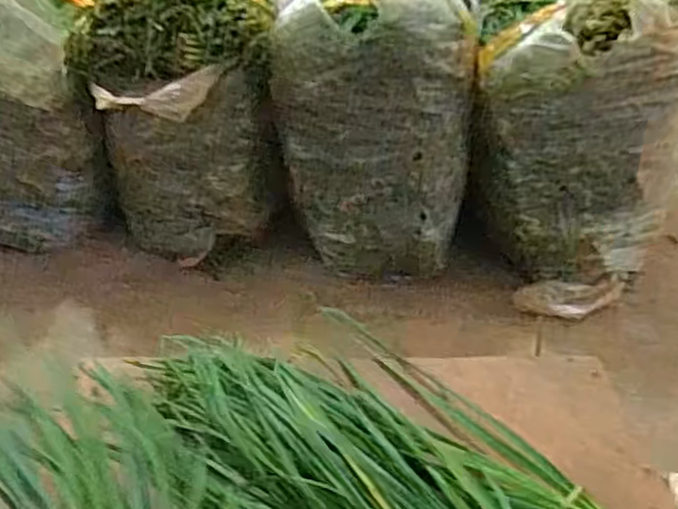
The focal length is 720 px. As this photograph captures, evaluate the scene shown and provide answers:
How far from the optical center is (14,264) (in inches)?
63.20

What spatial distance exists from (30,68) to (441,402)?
3.714 feet

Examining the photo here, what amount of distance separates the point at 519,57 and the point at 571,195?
300mm

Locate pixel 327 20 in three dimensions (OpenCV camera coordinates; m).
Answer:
(-0.032, -0.441, 1.445)

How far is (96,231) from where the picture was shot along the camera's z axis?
1616mm

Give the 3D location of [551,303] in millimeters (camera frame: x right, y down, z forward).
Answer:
(435, 112, 1621)

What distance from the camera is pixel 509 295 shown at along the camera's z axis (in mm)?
1613

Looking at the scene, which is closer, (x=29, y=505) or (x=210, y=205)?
(x=29, y=505)

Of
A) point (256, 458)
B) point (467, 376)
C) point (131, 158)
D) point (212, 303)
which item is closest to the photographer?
point (256, 458)

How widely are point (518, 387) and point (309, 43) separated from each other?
895mm

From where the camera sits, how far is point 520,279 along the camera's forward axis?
1612 millimetres

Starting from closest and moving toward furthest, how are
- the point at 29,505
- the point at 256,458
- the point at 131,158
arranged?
the point at 29,505
the point at 256,458
the point at 131,158

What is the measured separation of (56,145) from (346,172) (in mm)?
638

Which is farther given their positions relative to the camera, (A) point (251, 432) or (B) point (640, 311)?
(B) point (640, 311)

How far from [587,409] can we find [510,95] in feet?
2.878

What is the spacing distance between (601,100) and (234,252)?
793 millimetres

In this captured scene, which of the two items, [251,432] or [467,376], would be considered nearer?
[251,432]

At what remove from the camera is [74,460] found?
508mm

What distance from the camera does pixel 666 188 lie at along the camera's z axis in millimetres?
1643

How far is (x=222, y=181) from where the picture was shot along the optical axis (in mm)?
1588

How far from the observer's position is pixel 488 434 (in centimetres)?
72.3

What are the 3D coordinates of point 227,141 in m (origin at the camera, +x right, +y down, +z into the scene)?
(-0.245, -0.239, 1.563)

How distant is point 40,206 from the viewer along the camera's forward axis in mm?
1586
